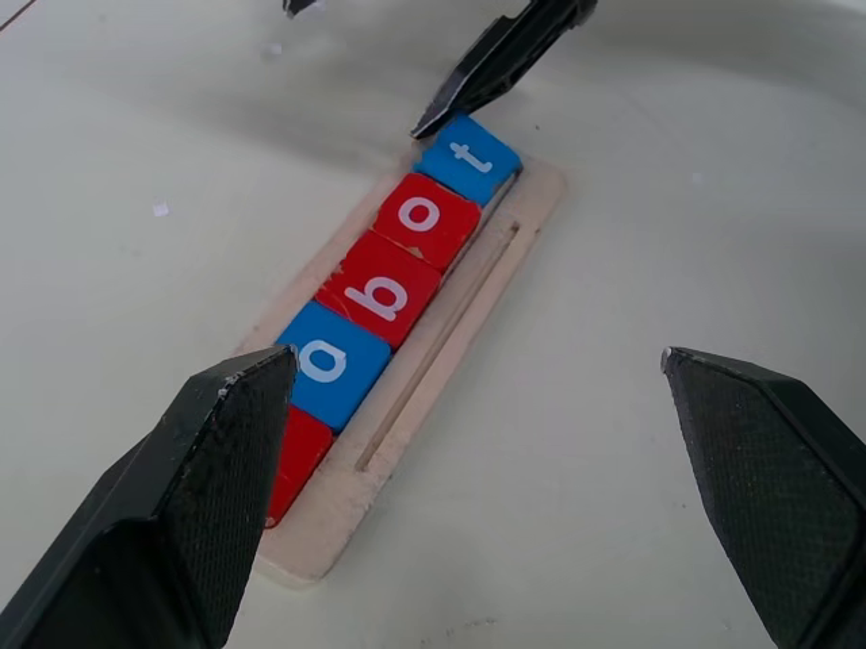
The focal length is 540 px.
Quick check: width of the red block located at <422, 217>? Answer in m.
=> 0.032
